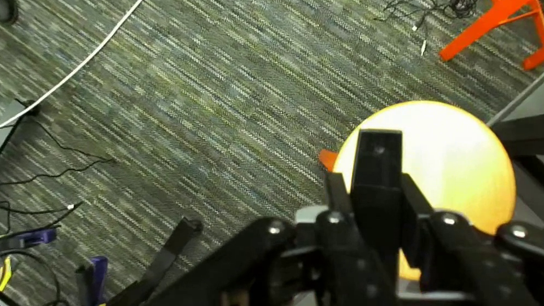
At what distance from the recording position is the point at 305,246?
11.9 cm

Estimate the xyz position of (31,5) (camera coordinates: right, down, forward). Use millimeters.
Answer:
(-946, -582, 1654)

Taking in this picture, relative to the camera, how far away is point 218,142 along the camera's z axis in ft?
5.006

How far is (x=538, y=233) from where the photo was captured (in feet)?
0.372

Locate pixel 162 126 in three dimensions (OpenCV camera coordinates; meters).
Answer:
(-0.413, -0.100, 1.559)

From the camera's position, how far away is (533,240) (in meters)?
0.109

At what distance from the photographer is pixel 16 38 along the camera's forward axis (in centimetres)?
165.9

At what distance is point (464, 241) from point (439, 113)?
27.32 inches

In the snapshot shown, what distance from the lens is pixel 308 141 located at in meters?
1.482

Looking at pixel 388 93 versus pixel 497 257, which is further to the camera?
pixel 388 93

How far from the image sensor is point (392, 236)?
14.8 cm

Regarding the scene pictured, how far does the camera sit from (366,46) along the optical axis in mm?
1464

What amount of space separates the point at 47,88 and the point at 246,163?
844mm

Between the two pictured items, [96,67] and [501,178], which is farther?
[96,67]

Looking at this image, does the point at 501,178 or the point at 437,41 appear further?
the point at 437,41

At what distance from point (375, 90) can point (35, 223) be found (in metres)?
1.400

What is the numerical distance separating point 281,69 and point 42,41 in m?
0.953
